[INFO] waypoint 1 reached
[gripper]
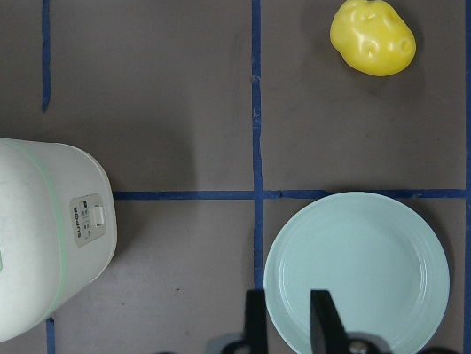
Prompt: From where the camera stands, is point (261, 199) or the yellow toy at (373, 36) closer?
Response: The yellow toy at (373, 36) is closer to the camera.

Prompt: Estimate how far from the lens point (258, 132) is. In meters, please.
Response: It's roughly 0.470 meters from the lens.

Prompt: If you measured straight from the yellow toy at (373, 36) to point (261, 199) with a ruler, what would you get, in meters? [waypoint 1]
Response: ~0.214 meters

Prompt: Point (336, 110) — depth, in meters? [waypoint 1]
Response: Maybe 0.460 meters.

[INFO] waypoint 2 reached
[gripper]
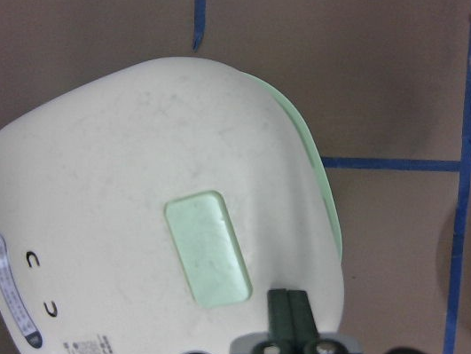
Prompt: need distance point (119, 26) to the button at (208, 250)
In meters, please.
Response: Around 0.285 meters, point to point.

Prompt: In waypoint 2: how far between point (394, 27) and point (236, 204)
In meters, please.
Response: Approximately 0.271 meters.

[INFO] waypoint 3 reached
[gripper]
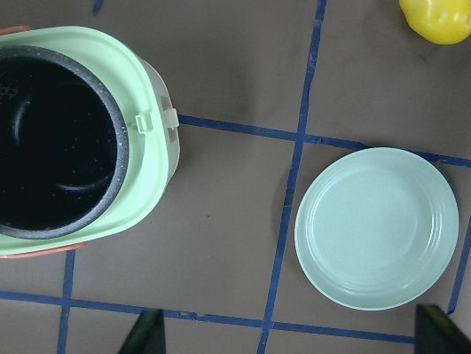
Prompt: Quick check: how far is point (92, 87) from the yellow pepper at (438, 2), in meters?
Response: Estimated: 0.364 meters.

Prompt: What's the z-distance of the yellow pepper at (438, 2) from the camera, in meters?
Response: The depth is 0.422 meters.

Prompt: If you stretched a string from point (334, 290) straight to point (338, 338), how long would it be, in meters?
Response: 0.077 meters or so.

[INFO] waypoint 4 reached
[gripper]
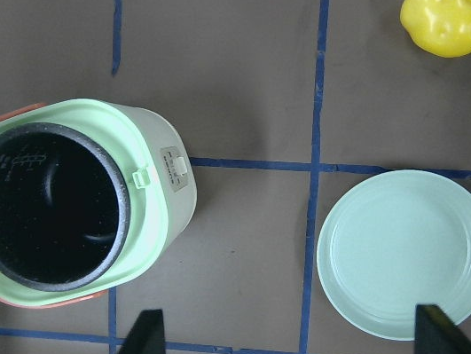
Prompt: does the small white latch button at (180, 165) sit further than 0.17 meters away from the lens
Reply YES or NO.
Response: YES

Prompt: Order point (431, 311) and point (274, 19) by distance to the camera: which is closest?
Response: Looks like point (431, 311).

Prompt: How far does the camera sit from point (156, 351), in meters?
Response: I'd estimate 0.139 meters.

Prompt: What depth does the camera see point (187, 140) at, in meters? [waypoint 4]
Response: Its depth is about 0.506 meters.

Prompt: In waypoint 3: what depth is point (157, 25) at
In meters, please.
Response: Looks like 0.463 meters.

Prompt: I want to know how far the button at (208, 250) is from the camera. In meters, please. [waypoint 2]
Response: Maybe 0.177 meters.

